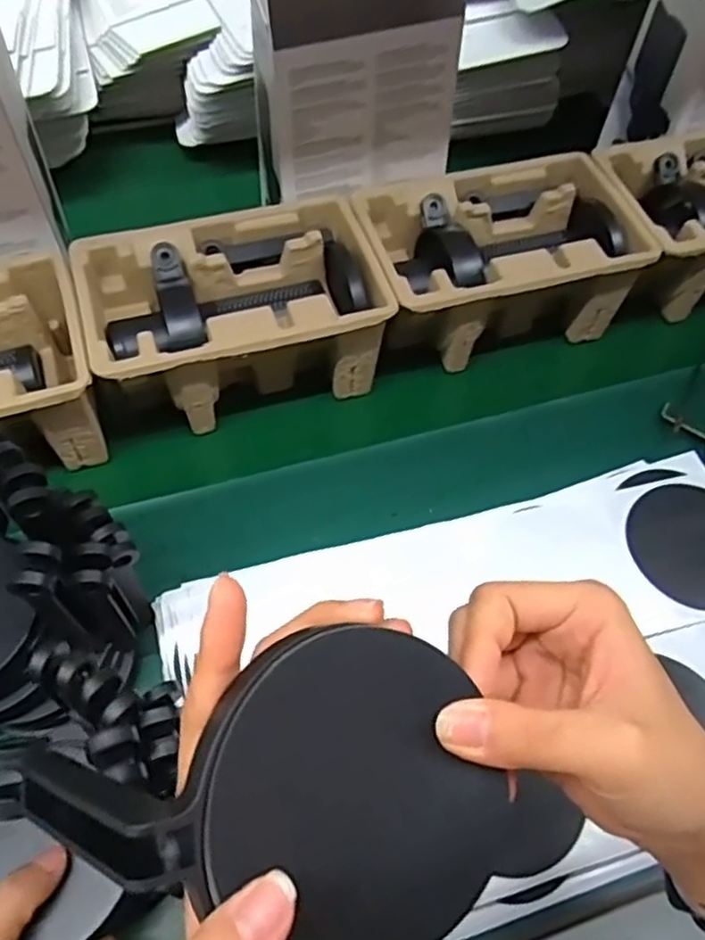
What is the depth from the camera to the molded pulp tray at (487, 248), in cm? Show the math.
Edges: (393, 322), (659, 258)
Real size across the line of sight ≈ 24.3 cm
Size in the image = √((659 − 393)² + (322 − 258)²) = 274 px
Focal length ≈ 710 px
Distance = focal length × real size ÷ size in the image = 710 × 24.3 ÷ 274 = 63.0 cm
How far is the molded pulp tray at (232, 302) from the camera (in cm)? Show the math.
Edges: (87, 354), (397, 300)
Real size across the line of sight ≈ 25.7 cm
Size in the image = √((397 − 87)² + (354 − 300)²) = 315 px
Distance = focal length × real size ÷ size in the image = 710 × 25.7 ÷ 315 = 57.9 cm
